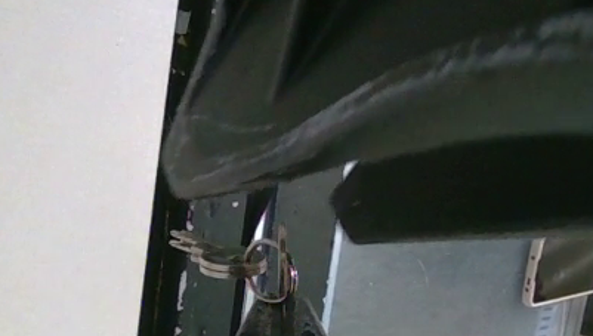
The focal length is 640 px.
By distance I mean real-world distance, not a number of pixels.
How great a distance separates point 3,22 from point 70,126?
55mm

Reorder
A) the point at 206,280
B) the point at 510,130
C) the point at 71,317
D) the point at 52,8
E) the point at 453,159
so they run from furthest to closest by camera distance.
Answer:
1. the point at 206,280
2. the point at 71,317
3. the point at 52,8
4. the point at 453,159
5. the point at 510,130

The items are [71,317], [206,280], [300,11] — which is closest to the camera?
[300,11]

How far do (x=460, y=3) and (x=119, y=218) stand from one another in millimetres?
296

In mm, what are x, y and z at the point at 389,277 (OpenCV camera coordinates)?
(73, 86, 494)

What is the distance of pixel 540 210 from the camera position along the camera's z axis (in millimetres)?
105

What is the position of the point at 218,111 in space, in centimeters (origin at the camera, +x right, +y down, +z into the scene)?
(-1.2, -0.9, 10.2)

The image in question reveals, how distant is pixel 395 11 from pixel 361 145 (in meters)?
0.016

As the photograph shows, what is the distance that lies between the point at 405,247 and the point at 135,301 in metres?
0.235

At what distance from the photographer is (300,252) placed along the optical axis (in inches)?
16.69

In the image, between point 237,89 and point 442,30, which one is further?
point 237,89

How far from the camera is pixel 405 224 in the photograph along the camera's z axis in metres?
0.127

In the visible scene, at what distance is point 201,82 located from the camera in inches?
4.23

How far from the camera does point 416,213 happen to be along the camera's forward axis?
0.412 ft

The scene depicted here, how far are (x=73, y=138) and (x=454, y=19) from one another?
0.913 feet

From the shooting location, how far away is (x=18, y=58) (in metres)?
0.293

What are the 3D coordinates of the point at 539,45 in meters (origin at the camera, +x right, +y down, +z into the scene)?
(0.017, -0.009, 0.046)

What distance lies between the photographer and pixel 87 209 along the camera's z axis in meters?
0.324

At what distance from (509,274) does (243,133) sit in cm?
58.2

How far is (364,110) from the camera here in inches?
2.64

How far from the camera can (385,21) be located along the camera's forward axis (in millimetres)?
75

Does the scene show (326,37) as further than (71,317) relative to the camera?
No

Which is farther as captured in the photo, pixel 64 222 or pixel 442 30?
pixel 64 222
